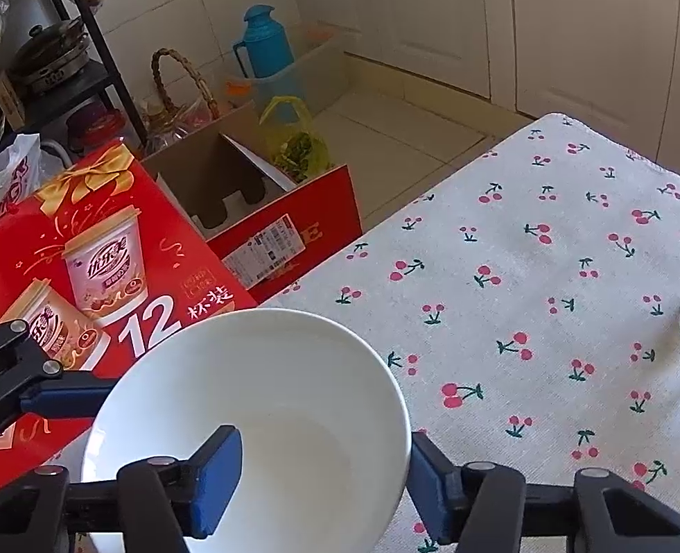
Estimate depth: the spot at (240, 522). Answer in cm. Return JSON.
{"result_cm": 15.0}
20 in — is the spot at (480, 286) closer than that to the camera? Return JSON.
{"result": true}
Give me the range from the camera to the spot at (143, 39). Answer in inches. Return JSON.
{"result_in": 51.9}
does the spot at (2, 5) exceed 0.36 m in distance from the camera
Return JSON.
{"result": true}
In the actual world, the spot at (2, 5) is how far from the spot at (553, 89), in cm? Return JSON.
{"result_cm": 115.8}
